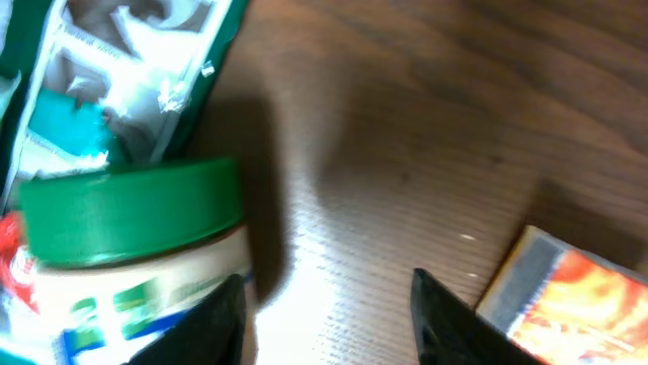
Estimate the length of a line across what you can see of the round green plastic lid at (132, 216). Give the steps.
True size ≈ 2.8 cm
Endpoints: (126, 169), (138, 258)
Size in pixels = √((138 − 126)² + (258 − 169)²) = 90 px
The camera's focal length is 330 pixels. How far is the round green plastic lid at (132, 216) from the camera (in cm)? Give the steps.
Distance = focal length × true size / size in pixels = 330 × 2.8 / 90 = 10.3 cm
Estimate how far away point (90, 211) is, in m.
0.098
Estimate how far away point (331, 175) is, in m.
0.145
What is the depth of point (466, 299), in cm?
14.8
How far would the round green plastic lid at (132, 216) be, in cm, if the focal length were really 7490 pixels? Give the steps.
Distance = focal length × true size / size in pixels = 7490 × 2.8 / 90 = 233.0 cm
